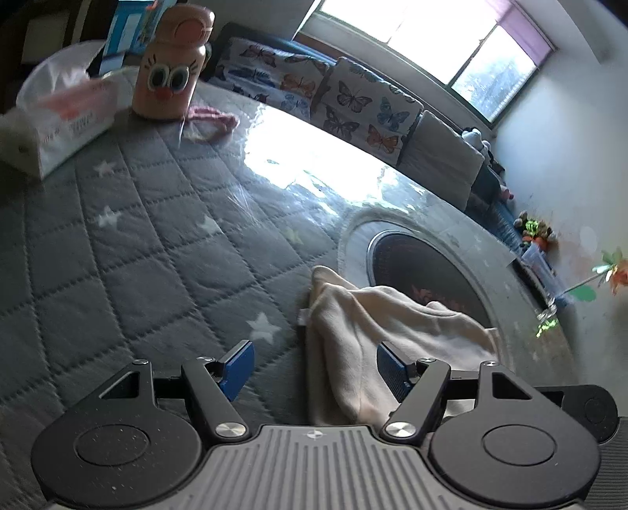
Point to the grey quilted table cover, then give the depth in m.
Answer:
[156, 243], 0.194 m

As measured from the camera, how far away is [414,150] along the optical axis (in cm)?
168.9

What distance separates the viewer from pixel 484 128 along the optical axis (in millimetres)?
2280

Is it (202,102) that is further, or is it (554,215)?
(554,215)

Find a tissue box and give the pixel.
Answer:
(66, 117)

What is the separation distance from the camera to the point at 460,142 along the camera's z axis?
1657mm

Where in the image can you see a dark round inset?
(424,270)

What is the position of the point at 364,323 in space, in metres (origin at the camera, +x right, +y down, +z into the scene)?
(0.035, 0.035, 0.212)

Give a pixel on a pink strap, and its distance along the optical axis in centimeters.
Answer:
(214,118), 32.3 centimeters

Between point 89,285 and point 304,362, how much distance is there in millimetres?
157

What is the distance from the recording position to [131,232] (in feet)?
0.61

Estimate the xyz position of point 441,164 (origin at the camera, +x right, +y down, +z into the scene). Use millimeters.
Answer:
(830, -739, 1714)

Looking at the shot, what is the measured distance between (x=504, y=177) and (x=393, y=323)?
264.2cm

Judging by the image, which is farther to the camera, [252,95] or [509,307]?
[252,95]

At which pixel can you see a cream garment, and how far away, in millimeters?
(373, 325), 213 millimeters

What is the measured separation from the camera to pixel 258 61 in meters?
1.26

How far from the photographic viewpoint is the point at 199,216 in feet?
0.76

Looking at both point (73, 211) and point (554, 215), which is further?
point (554, 215)

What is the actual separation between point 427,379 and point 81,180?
288 mm

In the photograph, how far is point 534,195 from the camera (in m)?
1.78

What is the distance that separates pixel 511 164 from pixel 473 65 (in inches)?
40.79

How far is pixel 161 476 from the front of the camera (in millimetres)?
42
